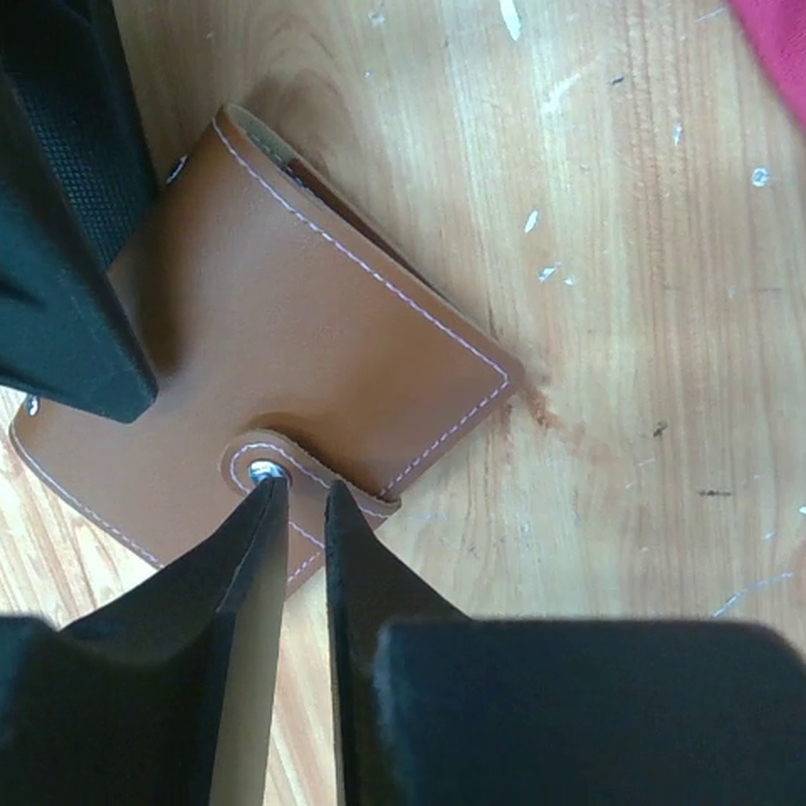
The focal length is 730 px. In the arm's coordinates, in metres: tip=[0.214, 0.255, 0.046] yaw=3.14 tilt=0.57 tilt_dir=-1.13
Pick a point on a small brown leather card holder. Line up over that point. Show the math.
Small brown leather card holder: pixel (329, 373)
Where the gripper would land: (310, 481)
Gap right in the image ≈ 0.004 m
Gap up in the image ≈ 0.023 m
Image right, in the arm's axes = (cos(yaw), sin(yaw)) = (cos(3.14), sin(3.14)) = (-1.000, 0.002)
Image up, in the arm's axes = (-sin(yaw), cos(yaw)) = (-0.002, -1.000)
Move = gap right × image right + gap up × image up = 0.004 × (-1.000, 0.002) + 0.023 × (-0.002, -1.000) = (-0.004, -0.023) m
Target = tip + move = (0.214, 0.255) + (-0.004, -0.023) = (0.210, 0.232) m
Distance to move = √((-0.004)² + (-0.023)²) = 0.023 m
Lined up before moving (within 0.02 m)? 0.023 ≥ 0.02, so no
